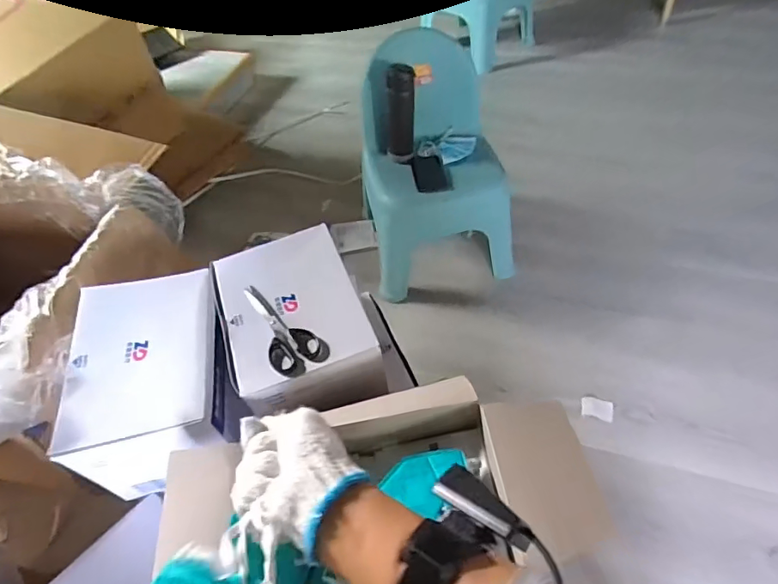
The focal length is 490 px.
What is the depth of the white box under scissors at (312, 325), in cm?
73.2
